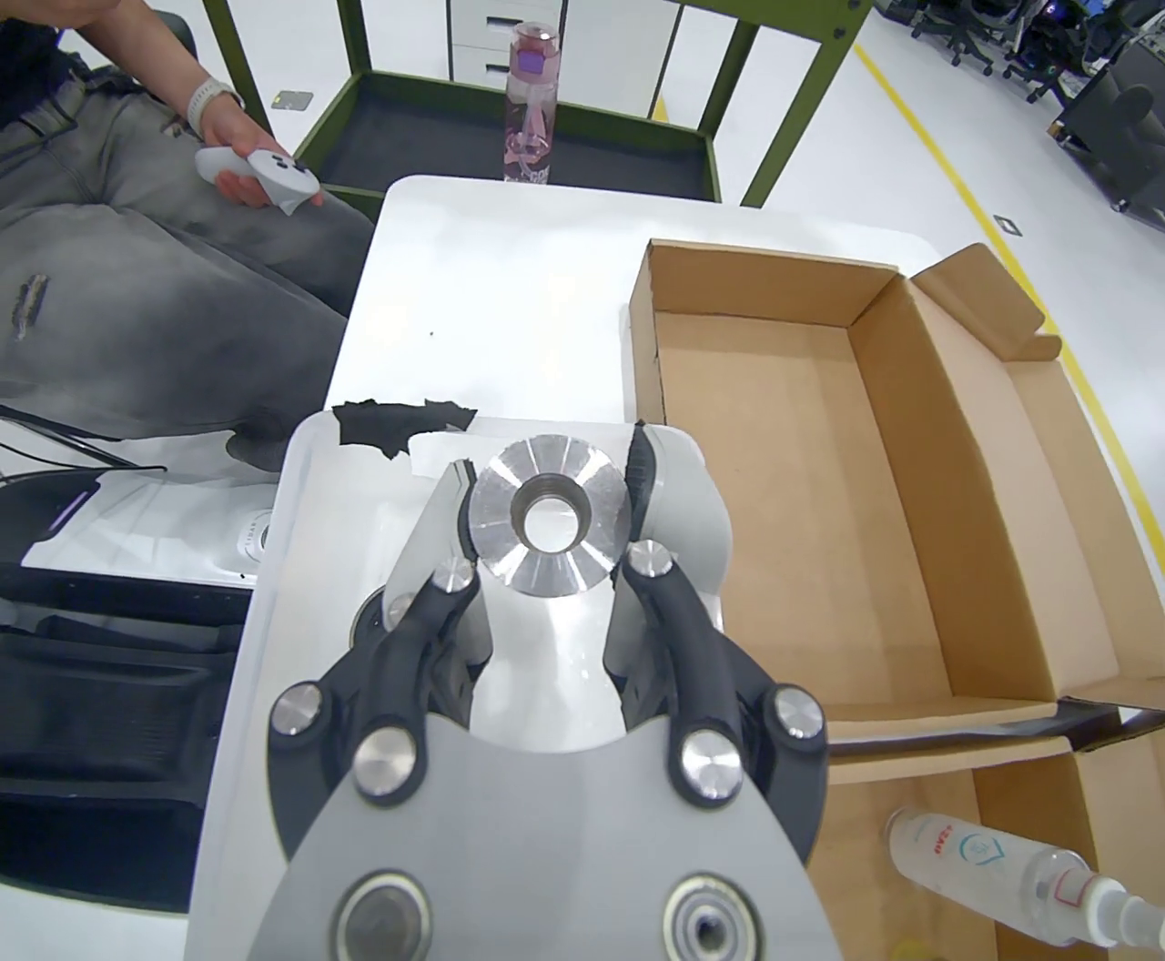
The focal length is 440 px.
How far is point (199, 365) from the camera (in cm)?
40.0
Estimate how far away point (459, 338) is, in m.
0.350
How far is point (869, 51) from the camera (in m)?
2.294
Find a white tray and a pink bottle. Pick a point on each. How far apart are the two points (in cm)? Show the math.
White tray: at (300, 511), depth: about 19.8 cm
Pink bottle: at (531, 98), depth: about 59.1 cm
Gap across the image: about 54.3 cm
Depth gap = 59.1 - 19.8 = 39.3 cm
Distance = sqrt(gap across the image^2 + depth gap^2) = sqrt(54.3^2 + 39.3^2) = 67.0 cm
